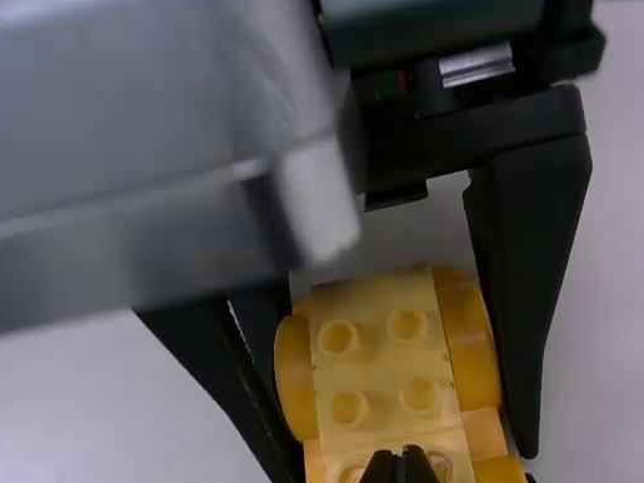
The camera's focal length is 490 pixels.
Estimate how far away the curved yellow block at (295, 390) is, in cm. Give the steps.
Real size ≈ 3.0 cm
Endpoints: (288, 317), (300, 440)
Size in pixels = √((300 - 288)² + (440 - 317)²) = 124 px
Depth = focal length × real size / size in pixels = 490 × 3.0 / 124 = 11.9 cm
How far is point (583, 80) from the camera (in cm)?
19.2
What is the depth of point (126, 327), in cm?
17.4
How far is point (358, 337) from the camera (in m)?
0.112
